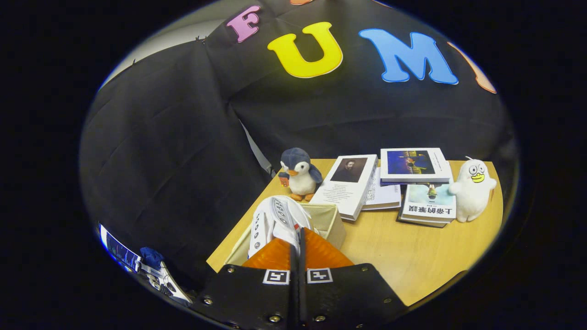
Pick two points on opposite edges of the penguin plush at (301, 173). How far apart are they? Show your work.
Actual size ≈ 10.9 cm
Endpoints: (288, 178), (317, 169)
Apparent size = sqrt((317 - 288)^2 + (178 - 169)^2) = 30 px
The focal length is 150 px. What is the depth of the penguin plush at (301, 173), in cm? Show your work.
Depth = focal length * actual size / apparent size = 150 * 10.9 / 30 = 54.5 cm
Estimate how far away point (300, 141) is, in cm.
85.0
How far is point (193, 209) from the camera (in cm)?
78.8
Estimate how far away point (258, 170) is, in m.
1.113
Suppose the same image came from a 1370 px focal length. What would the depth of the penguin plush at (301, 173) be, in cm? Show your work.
Depth = focal length * actual size / apparent size = 1370 * 10.9 / 30 = 497.8 cm
